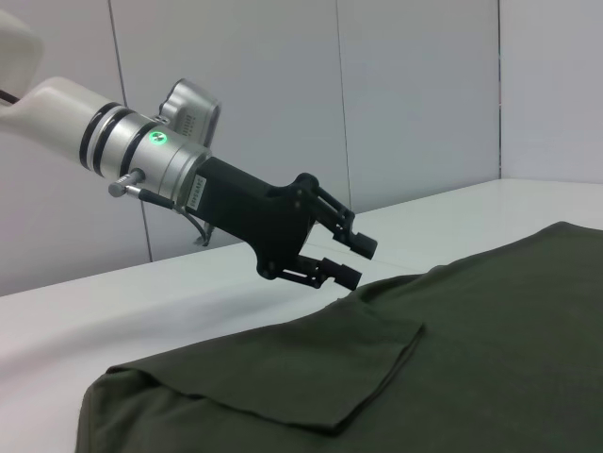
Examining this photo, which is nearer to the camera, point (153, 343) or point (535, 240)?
point (153, 343)

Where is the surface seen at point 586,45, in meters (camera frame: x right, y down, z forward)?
(0.507, -0.330, 1.044)

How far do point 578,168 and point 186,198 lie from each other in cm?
89.7

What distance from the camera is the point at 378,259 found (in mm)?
749

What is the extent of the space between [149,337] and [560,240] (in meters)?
0.512

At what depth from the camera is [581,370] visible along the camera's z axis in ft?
1.322

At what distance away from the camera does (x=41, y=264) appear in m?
0.816

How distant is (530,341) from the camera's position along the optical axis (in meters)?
0.457

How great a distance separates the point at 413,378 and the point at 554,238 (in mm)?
412

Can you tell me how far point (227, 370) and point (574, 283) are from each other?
1.167 feet

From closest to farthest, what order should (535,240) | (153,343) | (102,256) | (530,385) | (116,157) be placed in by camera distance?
(530,385) → (116,157) → (153,343) → (535,240) → (102,256)

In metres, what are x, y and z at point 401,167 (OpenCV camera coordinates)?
(0.189, -0.121, 1.135)

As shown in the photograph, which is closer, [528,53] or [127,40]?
[127,40]

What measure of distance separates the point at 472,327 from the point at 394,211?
0.567 m

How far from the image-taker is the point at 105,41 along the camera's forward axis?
821 mm

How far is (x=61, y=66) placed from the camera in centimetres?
79.7

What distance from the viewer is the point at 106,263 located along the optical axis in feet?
2.829

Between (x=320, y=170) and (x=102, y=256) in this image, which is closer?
(x=102, y=256)

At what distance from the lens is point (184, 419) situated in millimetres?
388

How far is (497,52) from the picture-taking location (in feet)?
3.939

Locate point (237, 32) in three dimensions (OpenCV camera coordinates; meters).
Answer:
(-0.110, -0.313, 0.918)

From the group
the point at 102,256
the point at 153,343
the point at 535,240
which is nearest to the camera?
the point at 153,343

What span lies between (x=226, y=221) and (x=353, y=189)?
2.089 feet
